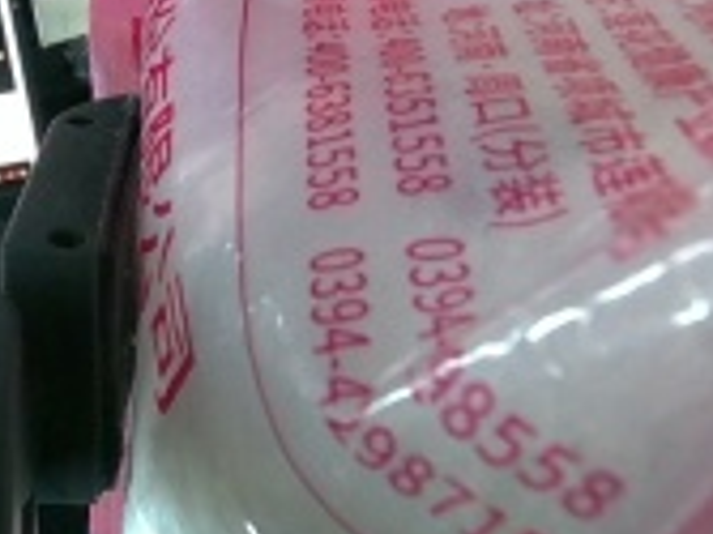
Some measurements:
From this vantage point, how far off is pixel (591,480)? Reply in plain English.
I'd estimate 6 cm.
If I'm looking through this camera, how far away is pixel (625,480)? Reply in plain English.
About 6 cm.
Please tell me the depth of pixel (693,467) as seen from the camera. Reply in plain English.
Maybe 6 cm.
